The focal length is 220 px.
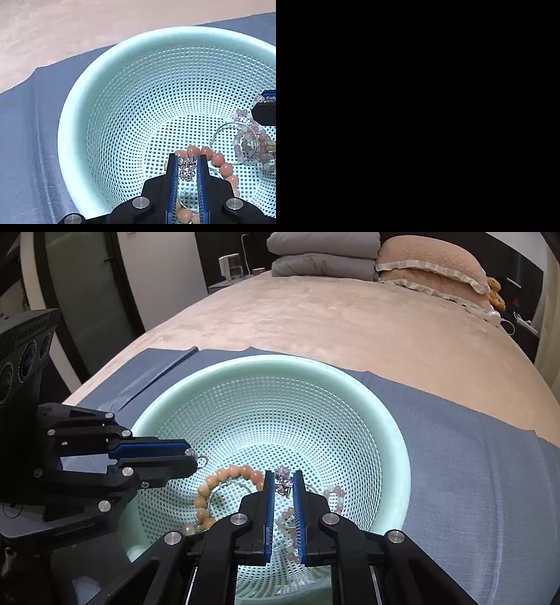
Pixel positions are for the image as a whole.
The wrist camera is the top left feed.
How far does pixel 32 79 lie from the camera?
11.43 inches

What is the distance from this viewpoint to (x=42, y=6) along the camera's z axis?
0.519 metres

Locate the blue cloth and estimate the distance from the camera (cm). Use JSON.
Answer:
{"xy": [1, 160], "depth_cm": 21.8}

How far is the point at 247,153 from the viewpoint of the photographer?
184 mm

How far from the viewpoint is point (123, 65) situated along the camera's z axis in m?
0.186

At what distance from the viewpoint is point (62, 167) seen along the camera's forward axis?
0.379 feet

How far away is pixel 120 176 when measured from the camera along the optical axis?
0.584 feet

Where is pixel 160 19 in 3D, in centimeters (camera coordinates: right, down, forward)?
(3.4, -16.3, 36.6)

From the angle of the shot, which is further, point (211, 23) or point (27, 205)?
point (211, 23)

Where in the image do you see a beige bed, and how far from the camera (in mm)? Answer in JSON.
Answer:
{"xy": [115, 0], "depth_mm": 458}

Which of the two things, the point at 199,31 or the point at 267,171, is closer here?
the point at 267,171

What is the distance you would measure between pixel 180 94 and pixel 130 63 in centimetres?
6.6

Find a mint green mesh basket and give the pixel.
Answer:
[101,96]

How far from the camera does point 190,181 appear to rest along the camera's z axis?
17.5cm

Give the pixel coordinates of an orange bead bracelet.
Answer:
(224, 165)

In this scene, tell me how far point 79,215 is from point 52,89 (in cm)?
22.3

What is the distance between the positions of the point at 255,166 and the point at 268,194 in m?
0.030

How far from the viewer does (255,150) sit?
0.184m

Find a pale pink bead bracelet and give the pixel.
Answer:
(252, 145)

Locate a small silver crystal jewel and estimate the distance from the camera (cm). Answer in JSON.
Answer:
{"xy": [187, 169], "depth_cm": 18.1}

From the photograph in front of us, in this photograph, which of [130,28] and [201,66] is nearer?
[201,66]

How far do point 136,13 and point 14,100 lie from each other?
27.0 cm

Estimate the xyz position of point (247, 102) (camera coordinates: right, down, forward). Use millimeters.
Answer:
(114, -10, 210)
